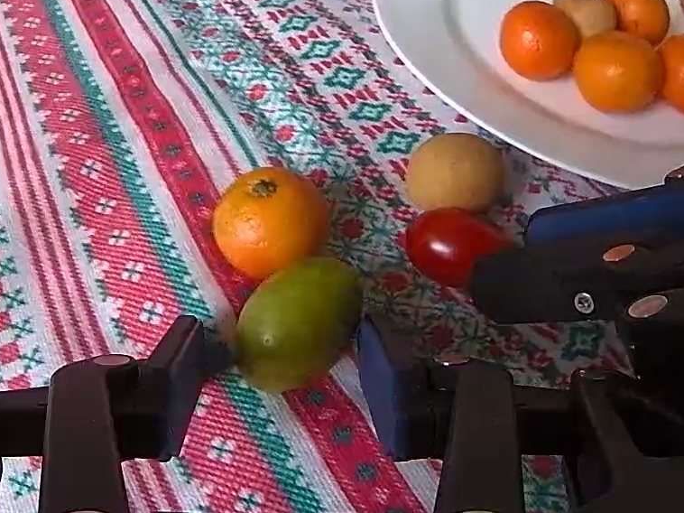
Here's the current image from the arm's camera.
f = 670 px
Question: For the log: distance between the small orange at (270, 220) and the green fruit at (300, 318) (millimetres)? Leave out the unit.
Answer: 33

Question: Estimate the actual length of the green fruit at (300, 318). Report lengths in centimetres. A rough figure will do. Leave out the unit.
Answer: 4

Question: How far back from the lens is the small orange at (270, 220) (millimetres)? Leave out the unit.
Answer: 180

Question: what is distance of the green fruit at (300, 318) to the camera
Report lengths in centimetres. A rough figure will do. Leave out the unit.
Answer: 16

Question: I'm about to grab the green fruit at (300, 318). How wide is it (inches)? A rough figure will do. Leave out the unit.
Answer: 1

